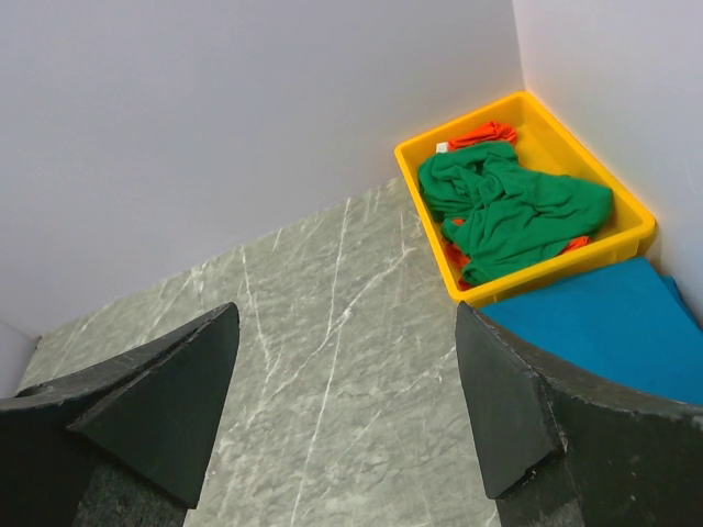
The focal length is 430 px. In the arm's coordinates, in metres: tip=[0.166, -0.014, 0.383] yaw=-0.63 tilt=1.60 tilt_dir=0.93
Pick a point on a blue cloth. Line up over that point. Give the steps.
Blue cloth: at (618, 321)
Where the gripper would land: (514, 523)
Offset right in the picture ≈ 0.156 m
Offset up in the picture ≈ 0.180 m
Picture right, in the arm's axes = (cos(yaw), sin(yaw)) = (cos(-0.63), sin(-0.63)) = (0.808, -0.589)
Picture up, in the arm's axes = (-sin(yaw), cos(yaw)) = (0.589, 0.808)
Move = offset right × picture right + offset up × picture up = 0.156 × (0.808, -0.589) + 0.180 × (0.589, 0.808) = (0.232, 0.054) m
Goal = tip + move = (0.166, -0.014) + (0.232, 0.054) = (0.398, 0.040) m
Distance to move = √(0.232² + 0.054²) = 0.238 m
Already lined up (within 0.02 m)? 0.238 ≥ 0.02, so no
